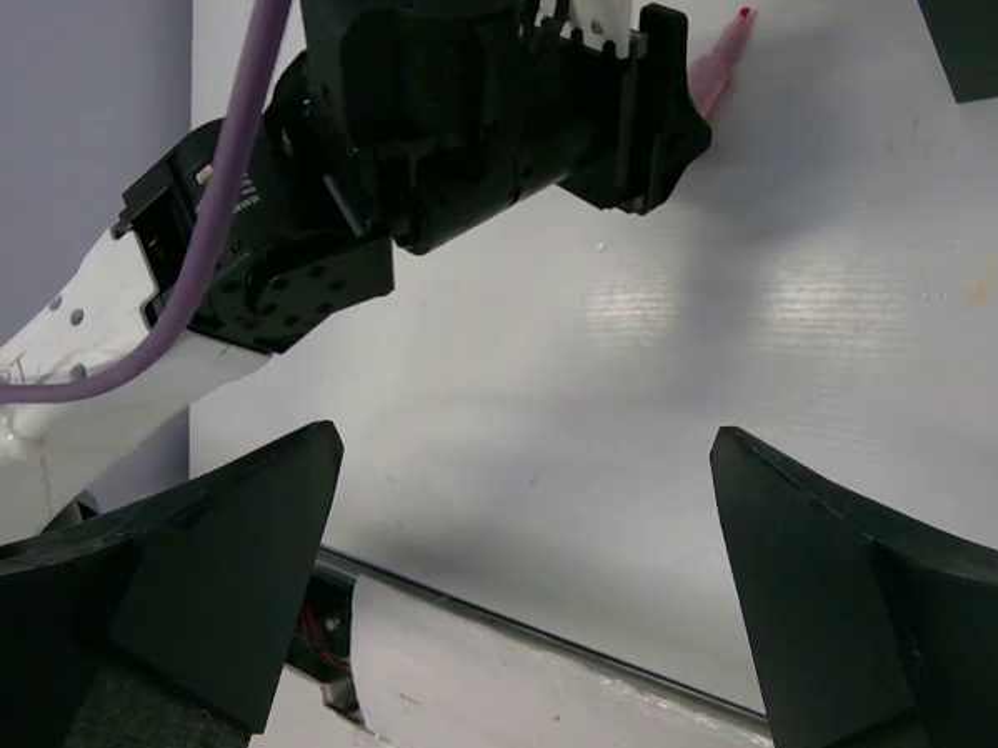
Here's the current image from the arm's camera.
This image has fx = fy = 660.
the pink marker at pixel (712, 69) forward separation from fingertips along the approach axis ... 296 mm.
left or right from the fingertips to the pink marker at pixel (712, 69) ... Right.
